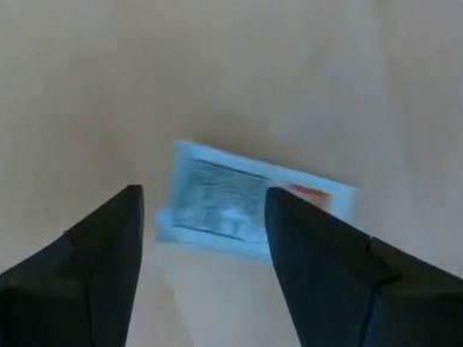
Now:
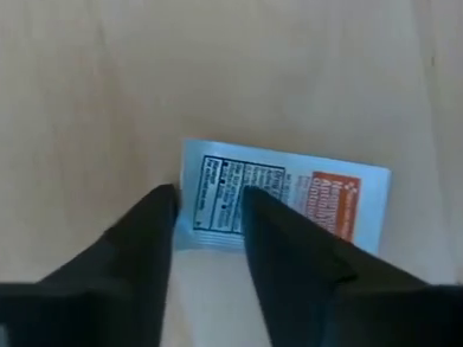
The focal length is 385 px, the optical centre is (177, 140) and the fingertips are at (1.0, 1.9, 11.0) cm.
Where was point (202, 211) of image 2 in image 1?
[187, 210]
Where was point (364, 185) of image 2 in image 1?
[333, 200]
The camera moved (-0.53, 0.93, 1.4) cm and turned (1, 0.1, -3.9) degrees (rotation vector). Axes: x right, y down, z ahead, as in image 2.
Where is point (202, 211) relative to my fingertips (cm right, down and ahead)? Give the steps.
Same point in image 1: (187, 210)
Lens distortion: small
With the camera's turn undone = (187, 210) rotated by (-1, -0.1, 3.9) degrees = (181, 217)
Shift in x = 181 - 202 = -21 px
Pixels from centre = 181 - 177 = 4 px
Depth = (focal length × move right - pixels from centre × move ahead) / shift = (385 × (-0.53) - 4 × 1.4) / (-21) = (-204.05 - 5.6) / (-21) = -209.65 / (-21) = 10.0 cm
Right of the camera = (x - centre x) × depth / focal length = (202 - 177) × 10.0 / 385 = 0.6 cm
Down from the camera = (y - centre y) × depth / focal length = (211 - 140) × 10.0 / 385 = 1.8 cm
From the fingertips = (right, down, depth) - fingertips = (0.6, 1.8, 10.0) - (1.0, 1.9, 11.0) = (-0.4, -0.1, -1.0) cm
Between the fingers? yes
